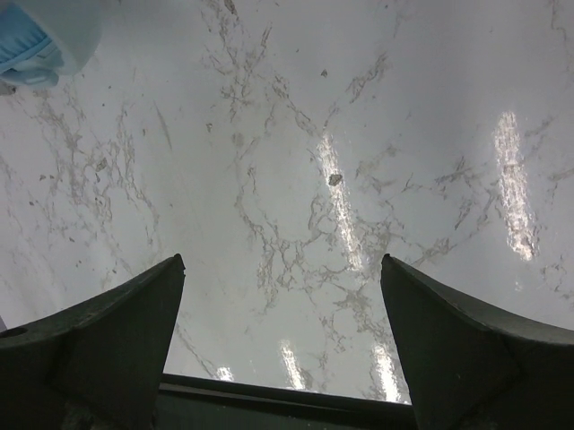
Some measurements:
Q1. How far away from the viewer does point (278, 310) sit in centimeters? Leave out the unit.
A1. 36.4

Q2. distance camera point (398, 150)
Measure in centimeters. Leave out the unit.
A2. 25.9

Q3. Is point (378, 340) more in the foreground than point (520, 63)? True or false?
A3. False

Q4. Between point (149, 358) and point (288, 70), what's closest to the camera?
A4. point (149, 358)

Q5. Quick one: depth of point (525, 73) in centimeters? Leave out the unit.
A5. 21.2

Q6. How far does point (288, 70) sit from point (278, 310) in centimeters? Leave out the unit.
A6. 23.1

